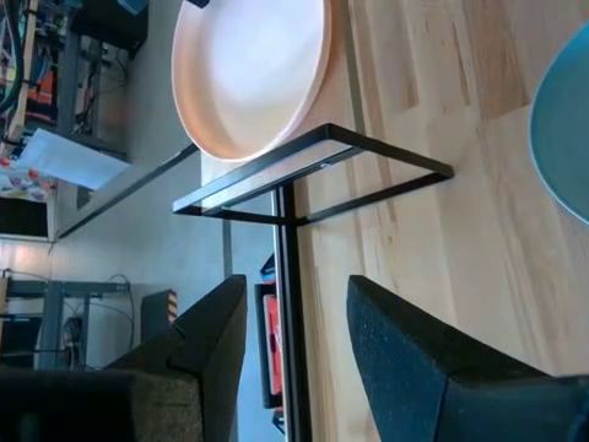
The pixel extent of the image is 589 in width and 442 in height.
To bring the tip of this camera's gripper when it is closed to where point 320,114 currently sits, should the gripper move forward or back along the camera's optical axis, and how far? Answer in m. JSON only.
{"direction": "forward", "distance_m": 0.188}

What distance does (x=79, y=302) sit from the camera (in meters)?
2.952

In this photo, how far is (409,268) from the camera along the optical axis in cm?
39.6

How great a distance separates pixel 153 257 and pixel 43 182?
2.898 meters

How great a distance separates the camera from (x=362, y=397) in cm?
41.3

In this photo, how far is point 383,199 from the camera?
427mm

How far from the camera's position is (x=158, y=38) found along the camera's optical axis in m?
3.156

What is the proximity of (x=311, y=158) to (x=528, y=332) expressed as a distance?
21.5cm

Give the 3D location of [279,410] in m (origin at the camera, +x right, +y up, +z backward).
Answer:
(-0.044, -0.524, -1.089)

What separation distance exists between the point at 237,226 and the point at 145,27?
2391mm

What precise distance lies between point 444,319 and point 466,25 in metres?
0.277

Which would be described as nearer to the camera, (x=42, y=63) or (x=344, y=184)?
(x=344, y=184)

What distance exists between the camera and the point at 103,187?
3.673 metres

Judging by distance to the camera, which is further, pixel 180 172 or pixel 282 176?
pixel 180 172

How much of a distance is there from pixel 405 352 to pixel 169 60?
330.2cm

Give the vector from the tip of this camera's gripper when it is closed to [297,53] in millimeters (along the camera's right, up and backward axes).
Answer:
(0, 156, -214)

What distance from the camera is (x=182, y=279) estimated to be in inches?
95.82

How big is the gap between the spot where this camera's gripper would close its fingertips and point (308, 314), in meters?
0.381

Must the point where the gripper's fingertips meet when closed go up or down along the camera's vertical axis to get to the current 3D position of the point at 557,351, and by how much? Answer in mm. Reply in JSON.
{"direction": "down", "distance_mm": 76}

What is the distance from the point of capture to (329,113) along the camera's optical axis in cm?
29.2

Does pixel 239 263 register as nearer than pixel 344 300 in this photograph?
No

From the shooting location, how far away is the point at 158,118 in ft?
9.750

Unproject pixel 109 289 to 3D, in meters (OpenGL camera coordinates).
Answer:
(-1.431, -0.528, -2.970)

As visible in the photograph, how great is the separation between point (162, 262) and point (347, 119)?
2.561 m

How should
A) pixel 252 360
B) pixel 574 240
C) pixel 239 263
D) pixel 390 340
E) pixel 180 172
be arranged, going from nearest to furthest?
pixel 390 340 → pixel 574 240 → pixel 252 360 → pixel 239 263 → pixel 180 172

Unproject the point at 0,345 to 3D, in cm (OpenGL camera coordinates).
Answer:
(-186.8, -79.3, -236.9)

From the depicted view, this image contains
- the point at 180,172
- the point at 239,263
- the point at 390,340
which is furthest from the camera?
the point at 180,172
